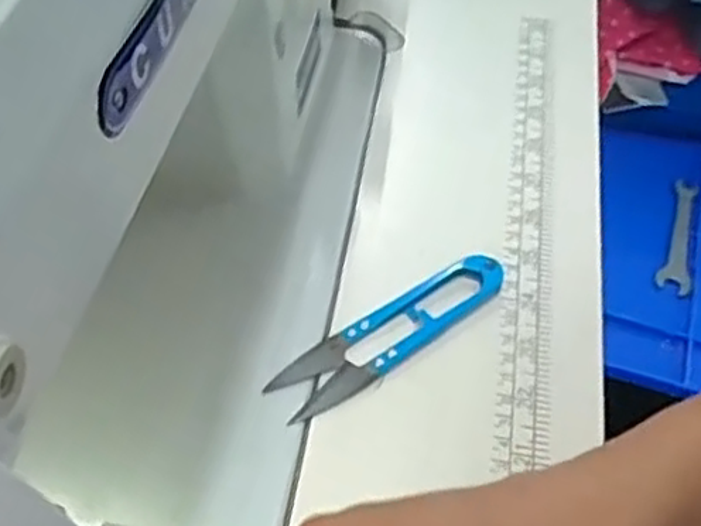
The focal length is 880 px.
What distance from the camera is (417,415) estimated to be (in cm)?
39.2

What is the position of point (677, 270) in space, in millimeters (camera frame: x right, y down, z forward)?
(279, 7, 752)

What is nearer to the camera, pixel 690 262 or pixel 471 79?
pixel 471 79

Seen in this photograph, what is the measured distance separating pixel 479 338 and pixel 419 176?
35.0 centimetres

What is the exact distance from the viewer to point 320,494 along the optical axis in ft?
1.300

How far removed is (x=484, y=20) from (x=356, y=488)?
0.361 metres

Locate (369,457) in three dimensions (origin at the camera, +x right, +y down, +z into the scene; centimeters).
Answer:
(0.9, 8.8, 39.7)

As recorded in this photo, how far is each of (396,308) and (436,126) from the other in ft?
1.060

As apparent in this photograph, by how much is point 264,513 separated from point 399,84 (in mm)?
408

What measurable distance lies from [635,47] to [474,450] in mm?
583

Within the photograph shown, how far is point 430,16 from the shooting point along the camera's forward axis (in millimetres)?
622

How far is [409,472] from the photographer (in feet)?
1.293

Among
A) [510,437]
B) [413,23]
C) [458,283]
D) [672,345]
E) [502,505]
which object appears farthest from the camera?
[672,345]

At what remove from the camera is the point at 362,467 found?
397mm

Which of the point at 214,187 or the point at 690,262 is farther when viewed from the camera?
the point at 690,262

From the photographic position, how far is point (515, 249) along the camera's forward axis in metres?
0.423

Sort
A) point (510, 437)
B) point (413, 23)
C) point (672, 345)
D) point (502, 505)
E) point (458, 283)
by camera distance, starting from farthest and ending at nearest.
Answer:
point (672, 345)
point (413, 23)
point (458, 283)
point (510, 437)
point (502, 505)

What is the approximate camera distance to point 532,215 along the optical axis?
43.9cm

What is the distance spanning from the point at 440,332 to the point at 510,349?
32mm

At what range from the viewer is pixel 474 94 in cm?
66.8

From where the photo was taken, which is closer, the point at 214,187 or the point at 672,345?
the point at 214,187

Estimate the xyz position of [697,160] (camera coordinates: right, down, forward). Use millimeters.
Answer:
(327, -97, 833)

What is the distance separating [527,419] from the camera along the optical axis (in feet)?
1.208
